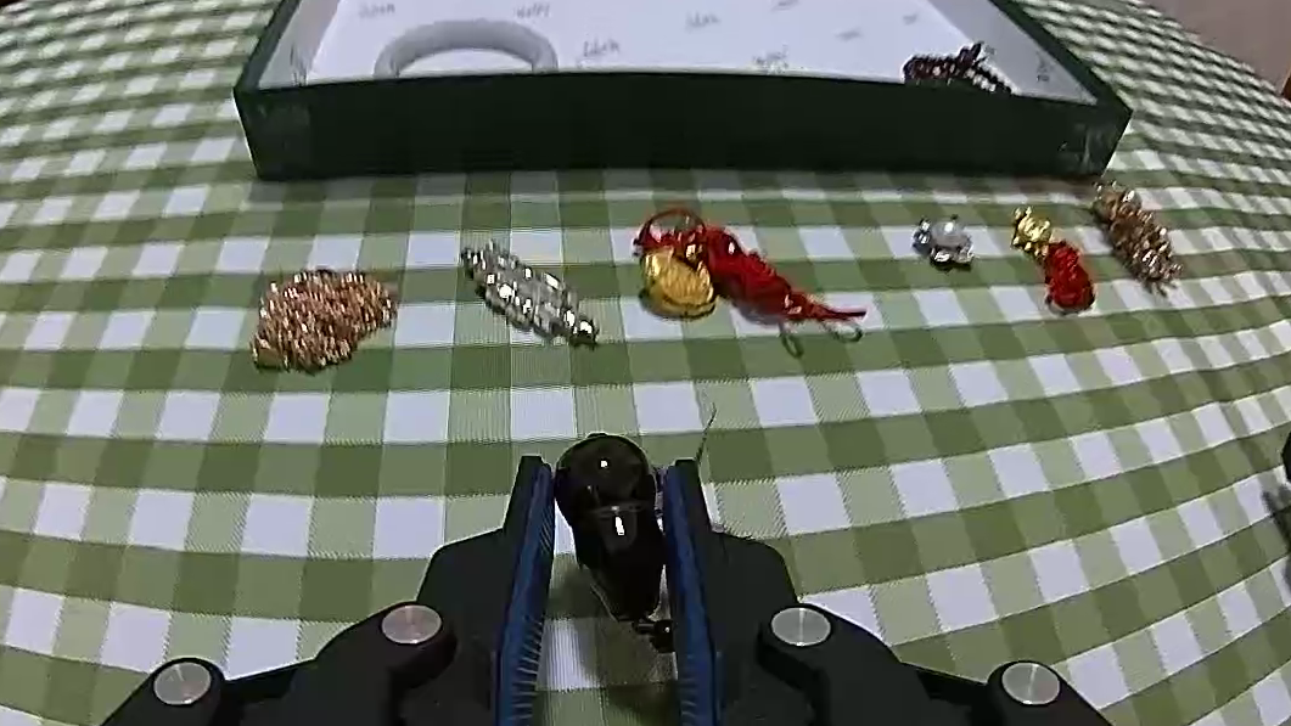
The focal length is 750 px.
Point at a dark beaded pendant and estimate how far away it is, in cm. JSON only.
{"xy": [613, 524], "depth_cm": 11.4}
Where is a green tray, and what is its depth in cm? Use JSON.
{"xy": [684, 130], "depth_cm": 23.1}
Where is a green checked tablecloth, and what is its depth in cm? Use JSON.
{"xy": [0, 488], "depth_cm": 13.5}
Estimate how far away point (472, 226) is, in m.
0.215
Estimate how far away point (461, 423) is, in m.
0.166
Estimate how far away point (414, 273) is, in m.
0.200
